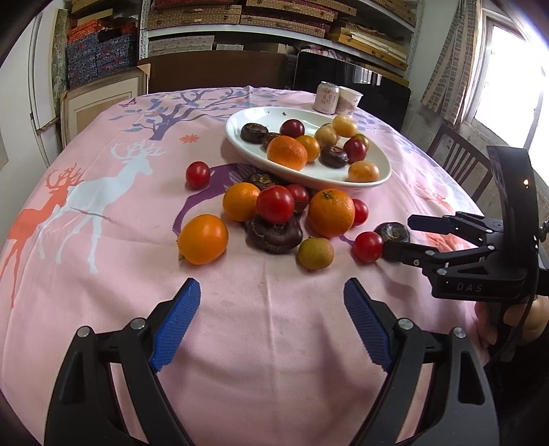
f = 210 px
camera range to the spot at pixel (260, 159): 21.4 centimeters.
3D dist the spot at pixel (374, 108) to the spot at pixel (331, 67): 45.7 centimeters.
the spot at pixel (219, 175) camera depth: 24.6 centimeters.
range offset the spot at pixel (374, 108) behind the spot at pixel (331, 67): 23.0 centimeters.
